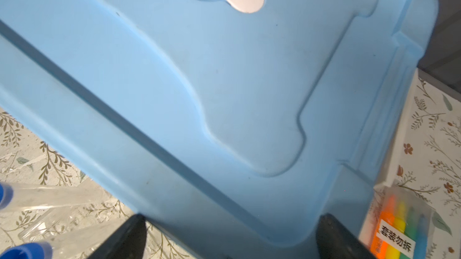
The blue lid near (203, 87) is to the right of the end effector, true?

No

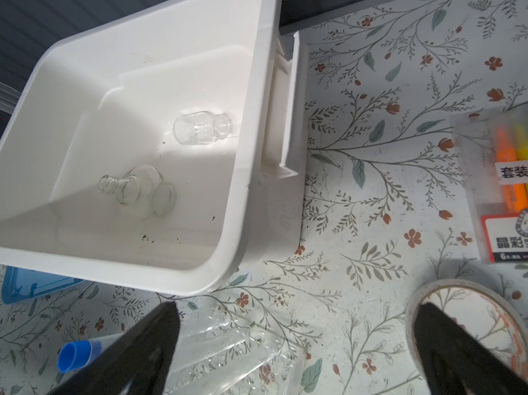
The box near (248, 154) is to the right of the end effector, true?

No

